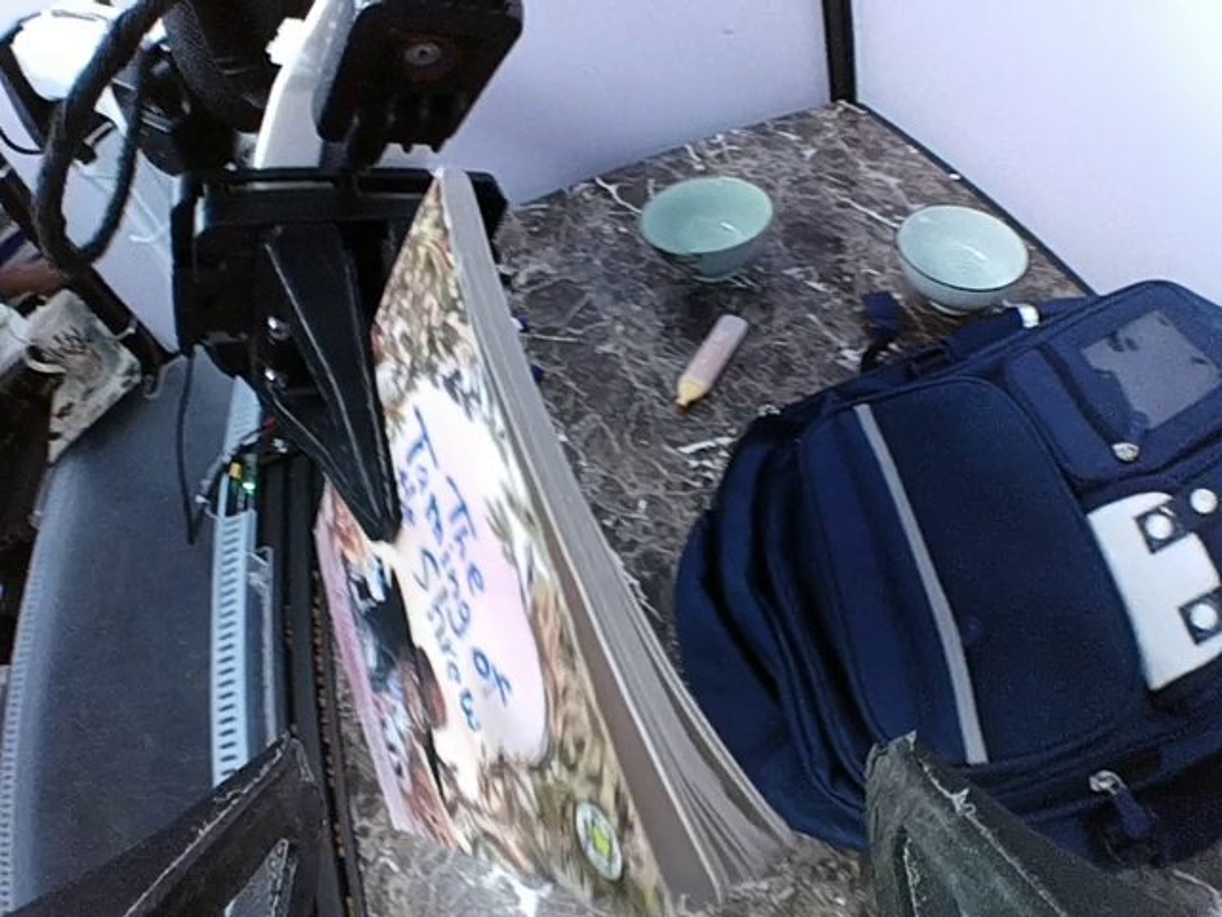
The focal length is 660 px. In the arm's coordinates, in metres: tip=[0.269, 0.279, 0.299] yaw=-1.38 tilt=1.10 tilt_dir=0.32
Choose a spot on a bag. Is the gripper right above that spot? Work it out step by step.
Bag: at (961, 553)
Going straight down, the gripper lands at: (596, 791)
Error right in the image ≈ 0.147 m
Error up in the image ≈ 0.132 m
Image right, in the arm's axes = (cos(yaw), sin(yaw)) = (cos(-1.38), sin(-1.38)) = (0.190, -0.982)
Image up, in the arm's axes = (-sin(yaw), cos(yaw)) = (0.982, 0.190)
Move = error right × image right + error up × image up = 0.147 × (0.190, -0.982) + 0.132 × (0.982, 0.190) = (0.158, -0.119) m
Goal = tip + move = (0.269, 0.279) + (0.158, -0.119) = (0.427, 0.160) m
Distance to move = √(0.158² + (-0.119)²) = 0.198 m
Lined up (within 0.02 m)? 0.198 ≥ 0.02, so no
